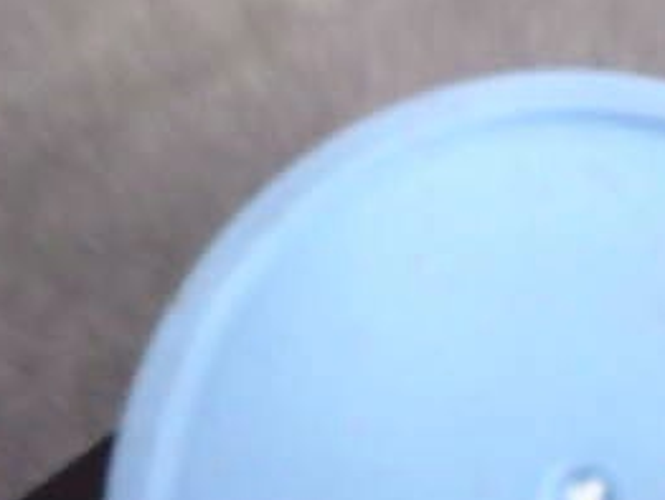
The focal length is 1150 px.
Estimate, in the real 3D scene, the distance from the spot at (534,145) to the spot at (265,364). 2.3 centimeters
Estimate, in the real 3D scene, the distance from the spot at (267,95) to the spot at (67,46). 3.9 centimeters
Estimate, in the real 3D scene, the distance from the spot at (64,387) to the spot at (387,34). 8.9 centimeters
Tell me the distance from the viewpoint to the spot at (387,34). 23.0 centimeters
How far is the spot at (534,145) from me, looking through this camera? 7.7 centimeters
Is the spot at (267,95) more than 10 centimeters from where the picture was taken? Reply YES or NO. YES
